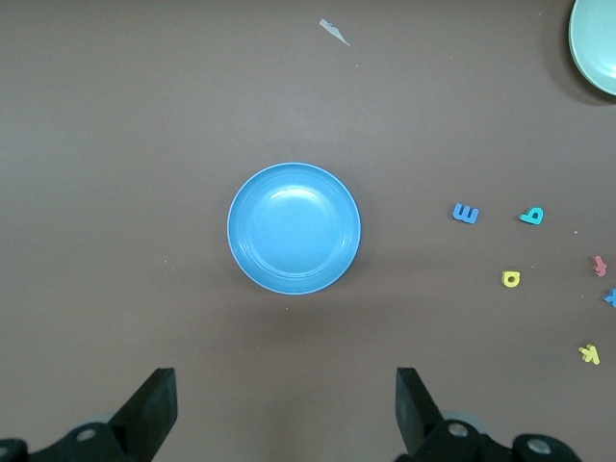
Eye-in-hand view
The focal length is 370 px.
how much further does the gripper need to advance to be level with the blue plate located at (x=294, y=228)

~41 centimetres

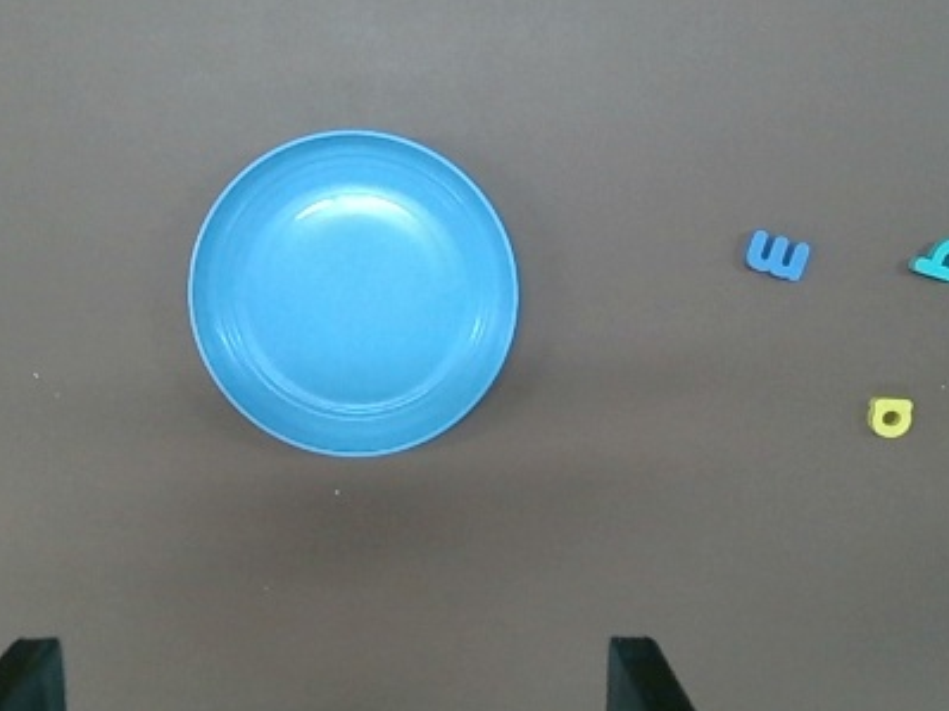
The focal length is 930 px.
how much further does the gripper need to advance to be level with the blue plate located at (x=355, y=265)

~41 centimetres

